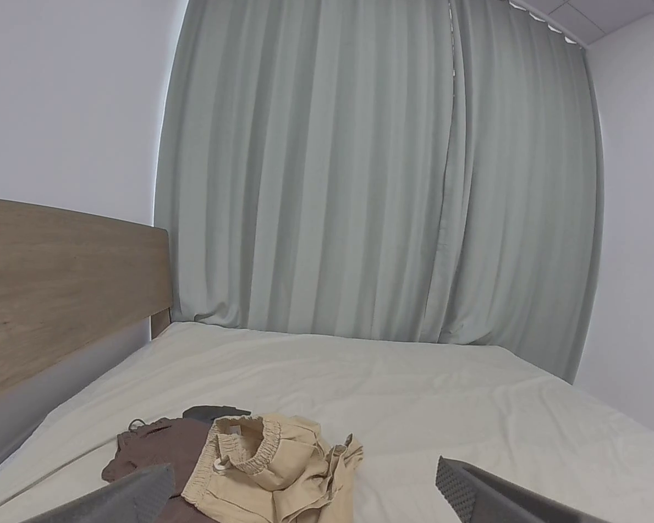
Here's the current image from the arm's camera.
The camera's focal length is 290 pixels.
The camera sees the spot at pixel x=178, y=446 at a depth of 37.8 centimeters.
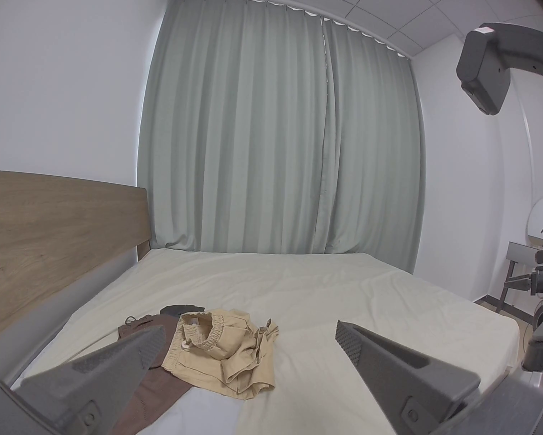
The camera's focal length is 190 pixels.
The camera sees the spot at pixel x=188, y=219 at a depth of 134.2 centimeters.
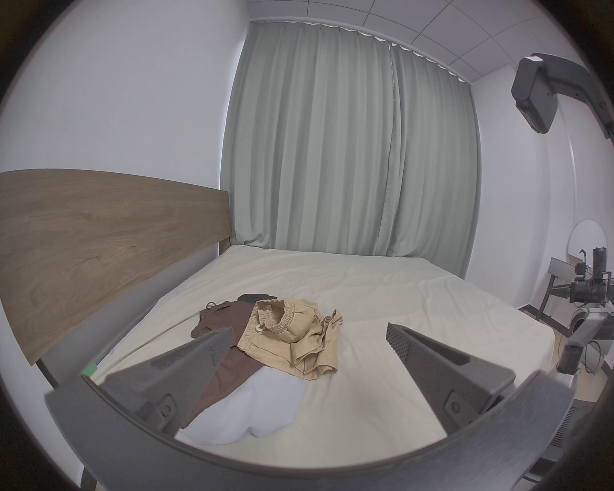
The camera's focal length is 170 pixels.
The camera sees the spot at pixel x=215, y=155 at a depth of 113.6 centimeters.
